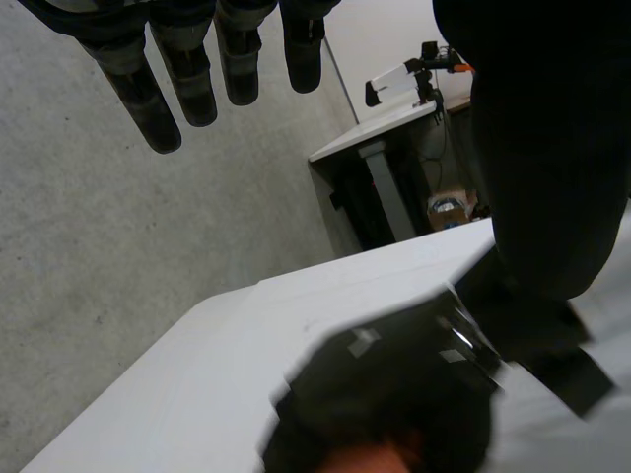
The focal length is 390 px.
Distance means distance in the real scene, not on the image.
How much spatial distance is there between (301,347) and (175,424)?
18.1 cm

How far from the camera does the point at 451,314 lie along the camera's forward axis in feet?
0.636

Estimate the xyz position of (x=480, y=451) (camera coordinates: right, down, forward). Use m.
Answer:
(0.071, 0.091, 0.165)

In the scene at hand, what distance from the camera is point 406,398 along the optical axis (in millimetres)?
171

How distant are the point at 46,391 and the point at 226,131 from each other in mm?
868

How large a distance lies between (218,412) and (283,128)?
132.6 centimetres

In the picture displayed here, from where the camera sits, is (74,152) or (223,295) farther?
(223,295)

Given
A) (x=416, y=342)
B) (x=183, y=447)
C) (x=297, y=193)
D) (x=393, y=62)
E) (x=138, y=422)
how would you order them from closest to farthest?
(x=416, y=342) < (x=183, y=447) < (x=138, y=422) < (x=297, y=193) < (x=393, y=62)

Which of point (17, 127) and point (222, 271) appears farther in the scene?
point (222, 271)

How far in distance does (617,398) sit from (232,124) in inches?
47.69

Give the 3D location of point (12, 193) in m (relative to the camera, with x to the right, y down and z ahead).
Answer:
(-0.495, -0.075, 0.624)

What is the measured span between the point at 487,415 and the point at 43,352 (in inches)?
26.48

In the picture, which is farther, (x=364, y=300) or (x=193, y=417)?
(x=364, y=300)

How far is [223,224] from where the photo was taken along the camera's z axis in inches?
42.92

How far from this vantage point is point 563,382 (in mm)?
196

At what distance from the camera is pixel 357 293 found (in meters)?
0.596

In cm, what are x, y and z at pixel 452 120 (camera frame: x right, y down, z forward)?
(73.9, -65.1, 210.4)

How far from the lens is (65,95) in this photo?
0.756 metres

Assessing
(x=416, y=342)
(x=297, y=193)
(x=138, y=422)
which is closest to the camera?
(x=416, y=342)

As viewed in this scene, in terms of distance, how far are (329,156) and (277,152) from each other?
0.439m

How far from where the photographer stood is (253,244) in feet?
3.932

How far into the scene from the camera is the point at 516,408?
0.298 meters

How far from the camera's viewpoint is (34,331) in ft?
1.962
